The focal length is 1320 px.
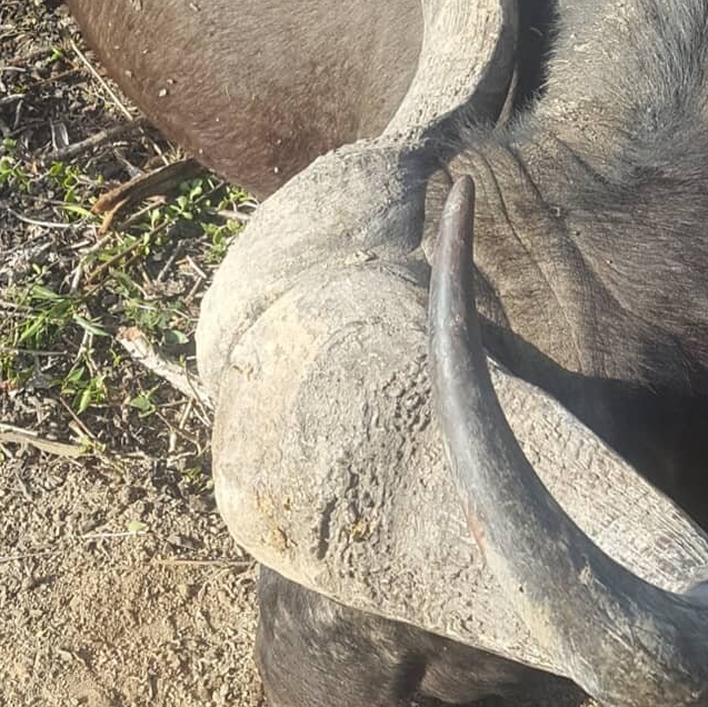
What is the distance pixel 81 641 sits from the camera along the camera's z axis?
3495 mm

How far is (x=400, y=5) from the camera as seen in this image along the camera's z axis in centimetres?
352

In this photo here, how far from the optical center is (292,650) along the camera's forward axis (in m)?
2.75

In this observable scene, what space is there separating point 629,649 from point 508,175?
1153 millimetres

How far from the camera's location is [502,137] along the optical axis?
2616 mm

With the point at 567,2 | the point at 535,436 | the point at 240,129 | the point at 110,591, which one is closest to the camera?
the point at 535,436

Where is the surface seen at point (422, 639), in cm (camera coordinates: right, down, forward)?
(12, 51, 241)

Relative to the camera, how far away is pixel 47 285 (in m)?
4.33

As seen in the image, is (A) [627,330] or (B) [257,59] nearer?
(A) [627,330]

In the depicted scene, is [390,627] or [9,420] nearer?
[390,627]

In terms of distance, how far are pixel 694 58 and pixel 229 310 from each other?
3.75ft

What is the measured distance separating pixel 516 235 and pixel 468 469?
880 mm

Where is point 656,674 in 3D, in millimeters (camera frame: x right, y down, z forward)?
(366, 387, 1606)

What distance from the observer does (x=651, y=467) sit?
2379mm

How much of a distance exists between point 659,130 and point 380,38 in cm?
116

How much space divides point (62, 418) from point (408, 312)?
2116 millimetres

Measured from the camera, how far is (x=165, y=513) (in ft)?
12.2

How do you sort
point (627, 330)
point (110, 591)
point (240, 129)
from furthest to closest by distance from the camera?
point (240, 129) → point (110, 591) → point (627, 330)

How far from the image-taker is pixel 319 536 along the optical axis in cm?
210

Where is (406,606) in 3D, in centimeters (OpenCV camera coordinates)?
(8, 39, 207)

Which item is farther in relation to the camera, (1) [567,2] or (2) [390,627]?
(1) [567,2]

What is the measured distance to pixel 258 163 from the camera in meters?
4.26

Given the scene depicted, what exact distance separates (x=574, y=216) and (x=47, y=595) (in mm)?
1904
